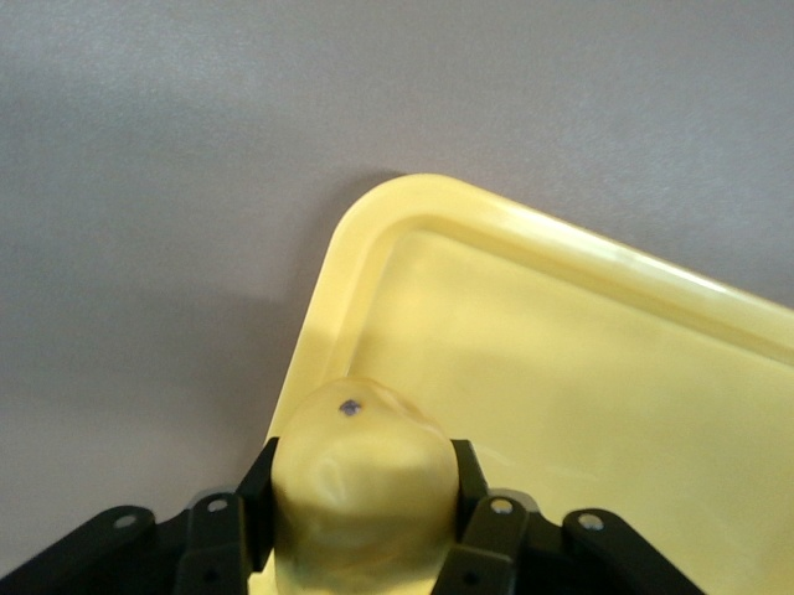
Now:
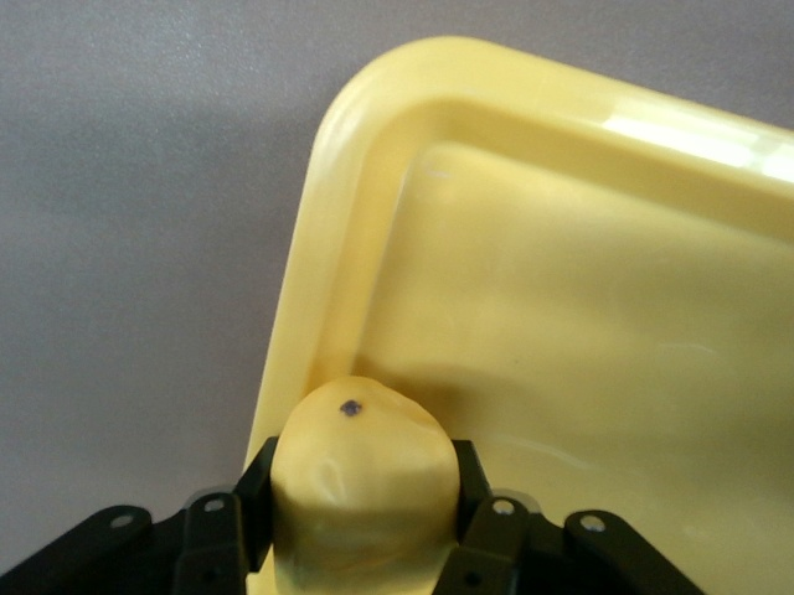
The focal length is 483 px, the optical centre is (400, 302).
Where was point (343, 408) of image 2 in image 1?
moved
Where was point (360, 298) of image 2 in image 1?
[352, 336]
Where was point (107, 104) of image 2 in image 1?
[158, 180]
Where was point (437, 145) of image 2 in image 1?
[416, 230]
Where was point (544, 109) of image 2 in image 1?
[493, 221]
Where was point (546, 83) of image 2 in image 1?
[495, 203]
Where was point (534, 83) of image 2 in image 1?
[487, 202]
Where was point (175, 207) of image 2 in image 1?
[208, 261]
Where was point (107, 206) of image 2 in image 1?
[149, 257]
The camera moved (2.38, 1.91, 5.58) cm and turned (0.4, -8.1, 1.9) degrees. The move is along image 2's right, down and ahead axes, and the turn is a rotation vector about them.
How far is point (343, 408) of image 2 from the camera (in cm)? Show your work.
Match in image 1: it moved, so can't triangulate
Depth by eye ≈ 12.7 cm
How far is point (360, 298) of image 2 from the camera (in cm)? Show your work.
Match in image 1: (352, 336)
Lens distortion: small
Without the rotation = (352, 336) rotated by (-0.4, 8.1, -1.9) degrees = (422, 340)
Disparity in x = 422 − 360 = 62 px
Pixels from centre = 422 − 400 = 22 px
Depth = (focal length × move right − pixels from centre × move ahead) / disparity = (483 × 2.38 − 22 × 5.58) / 62 = (1149.54 − 122.76) / 62 = 1026.78 / 62 = 16.6 cm
